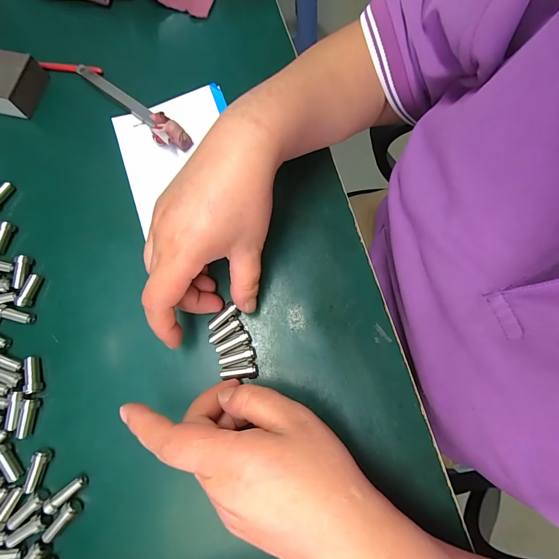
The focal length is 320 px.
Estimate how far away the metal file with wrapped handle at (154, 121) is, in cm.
29.6
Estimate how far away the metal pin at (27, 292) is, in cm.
25.4
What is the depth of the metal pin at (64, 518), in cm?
21.4
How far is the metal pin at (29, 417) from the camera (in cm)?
23.0
